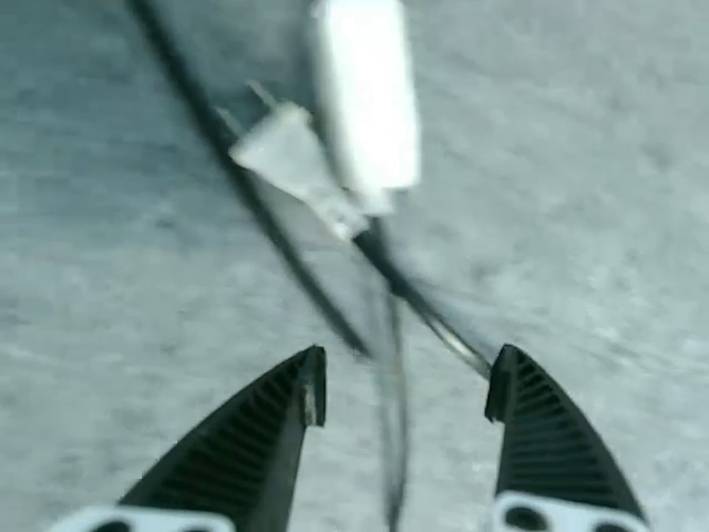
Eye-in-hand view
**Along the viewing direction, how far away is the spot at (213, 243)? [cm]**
The depth is 16.4cm.

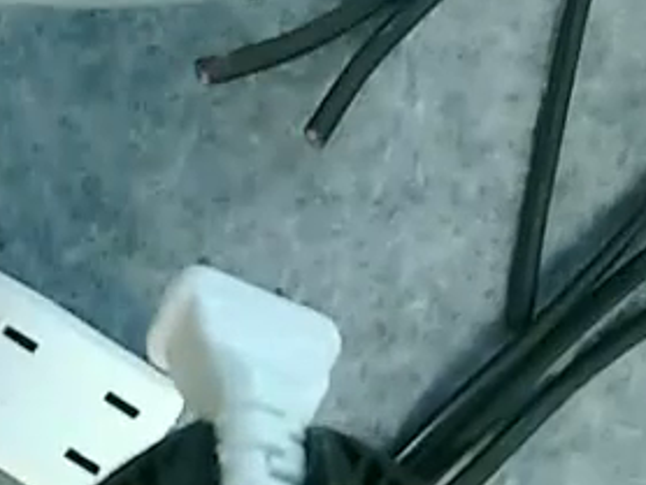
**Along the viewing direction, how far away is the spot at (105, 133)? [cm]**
The depth is 21.8cm.

